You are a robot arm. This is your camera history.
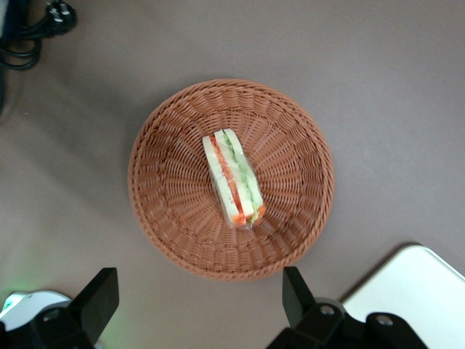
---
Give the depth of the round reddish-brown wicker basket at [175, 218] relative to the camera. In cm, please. 45.9
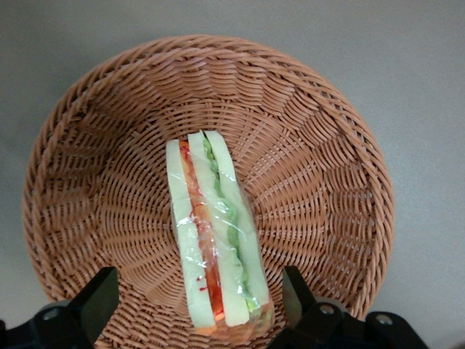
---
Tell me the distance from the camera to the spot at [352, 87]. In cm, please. 24.1
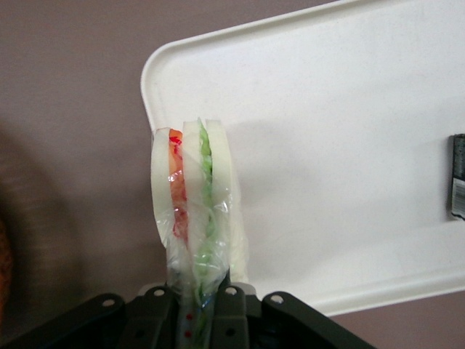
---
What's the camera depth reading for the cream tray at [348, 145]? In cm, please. 24.4
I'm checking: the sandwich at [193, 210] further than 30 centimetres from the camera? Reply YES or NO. NO
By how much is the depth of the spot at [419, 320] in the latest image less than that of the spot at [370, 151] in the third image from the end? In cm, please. 13.9
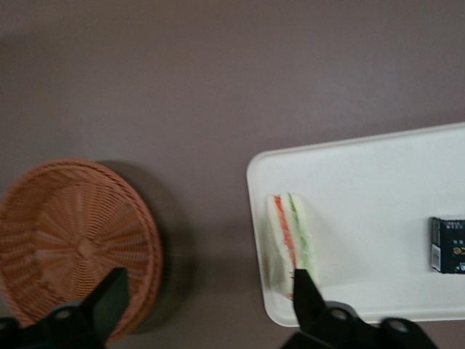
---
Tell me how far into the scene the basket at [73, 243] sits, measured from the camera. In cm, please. 47.0
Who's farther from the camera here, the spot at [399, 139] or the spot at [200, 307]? spot at [200, 307]
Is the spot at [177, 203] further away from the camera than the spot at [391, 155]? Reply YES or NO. YES
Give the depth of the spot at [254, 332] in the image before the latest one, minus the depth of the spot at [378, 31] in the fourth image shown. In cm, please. -27.9
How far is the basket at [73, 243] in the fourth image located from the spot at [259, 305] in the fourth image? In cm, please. 32.3
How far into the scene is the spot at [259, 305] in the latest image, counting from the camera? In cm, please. 43.9
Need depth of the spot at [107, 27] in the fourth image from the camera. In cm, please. 45.1
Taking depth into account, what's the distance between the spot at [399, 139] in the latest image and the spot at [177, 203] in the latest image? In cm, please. 33.7
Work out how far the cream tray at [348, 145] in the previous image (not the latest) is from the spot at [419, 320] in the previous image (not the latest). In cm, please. 19.5
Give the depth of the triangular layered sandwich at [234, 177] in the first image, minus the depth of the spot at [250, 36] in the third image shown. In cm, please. 12.2
